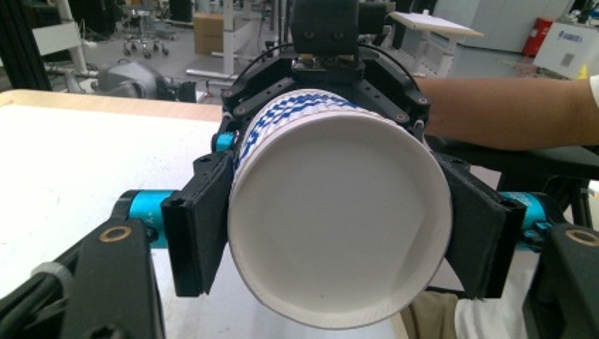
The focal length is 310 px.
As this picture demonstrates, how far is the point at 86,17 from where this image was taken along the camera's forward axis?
332.0 cm

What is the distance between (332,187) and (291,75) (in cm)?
14.3

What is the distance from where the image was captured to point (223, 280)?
0.804 feet

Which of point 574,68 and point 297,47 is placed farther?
point 574,68

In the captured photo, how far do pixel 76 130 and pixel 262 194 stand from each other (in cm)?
45.1

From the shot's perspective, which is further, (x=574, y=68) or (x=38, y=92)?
(x=574, y=68)

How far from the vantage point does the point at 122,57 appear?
2892 mm

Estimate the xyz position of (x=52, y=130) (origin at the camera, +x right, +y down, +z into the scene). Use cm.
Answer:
(-33.3, -5.2, 41.1)

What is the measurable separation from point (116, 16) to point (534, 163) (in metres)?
4.649

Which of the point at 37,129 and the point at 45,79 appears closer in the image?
the point at 37,129

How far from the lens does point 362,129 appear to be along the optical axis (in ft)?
0.253

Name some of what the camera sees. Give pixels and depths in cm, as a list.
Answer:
- cup (339, 218): 8.5 cm
- bare forearm (509, 112): 31.6 cm

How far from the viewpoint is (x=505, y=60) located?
4405mm

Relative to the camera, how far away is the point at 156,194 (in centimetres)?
8.5

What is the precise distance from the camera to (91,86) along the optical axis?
1.951m

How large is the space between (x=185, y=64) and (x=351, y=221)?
320.4cm

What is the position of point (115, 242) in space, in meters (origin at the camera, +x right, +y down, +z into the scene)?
(-0.038, 0.015, 0.062)

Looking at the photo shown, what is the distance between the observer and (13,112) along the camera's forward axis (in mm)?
441
